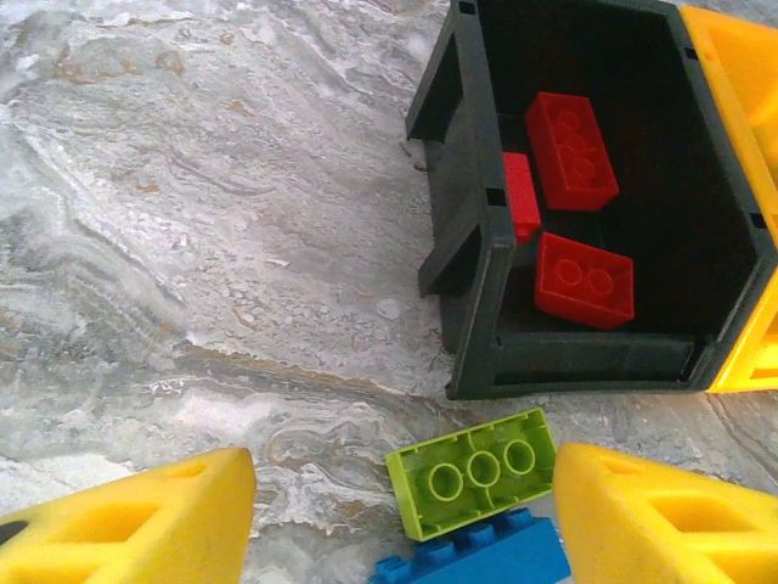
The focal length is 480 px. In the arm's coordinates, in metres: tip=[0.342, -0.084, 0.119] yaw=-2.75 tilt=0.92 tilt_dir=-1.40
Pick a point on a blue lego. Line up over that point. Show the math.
Blue lego: pixel (514, 548)
Going straight down, the gripper lands at: (329, 494)
Gap right in the image ≈ 0.060 m
Gap up in the image ≈ -0.017 m
Image right, in the arm's axes = (cos(yaw), sin(yaw)) = (cos(-2.75), sin(-2.75)) = (-0.924, -0.382)
Image up, in the arm's axes = (-sin(yaw), cos(yaw)) = (0.382, -0.924)
Move = gap right × image right + gap up × image up = 0.060 × (-0.924, -0.382) + (-0.017) × (0.382, -0.924) = (-0.062, -0.007) m
Goal = tip + move = (0.342, -0.084) + (-0.062, -0.007) = (0.280, -0.091) m
Length of the move = √((-0.062)² + (-0.007)²) = 0.062 m
Already lined up (within 0.02 m)? 0.062 ≥ 0.02, so no
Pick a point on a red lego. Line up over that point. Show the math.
Red lego: pixel (565, 139)
Going straight down, the gripper lands at: (329, 494)
Gap right in the image ≈ 0.112 m
Gap up in the image ≈ 0.177 m
Image right, in the arm's axes = (cos(yaw), sin(yaw)) = (cos(-2.75), sin(-2.75)) = (-0.924, -0.382)
Image up, in the arm's axes = (-sin(yaw), cos(yaw)) = (0.382, -0.924)
Move = gap right × image right + gap up × image up = 0.112 × (-0.924, -0.382) + 0.177 × (0.382, -0.924) = (-0.036, -0.206) m
Goal = tip + move = (0.342, -0.084) + (-0.036, -0.206) = (0.306, -0.290) m
Length of the move = √((-0.036)² + (-0.206)²) = 0.209 m
Already lined up (within 0.02 m)? 0.209 ≥ 0.02, so no
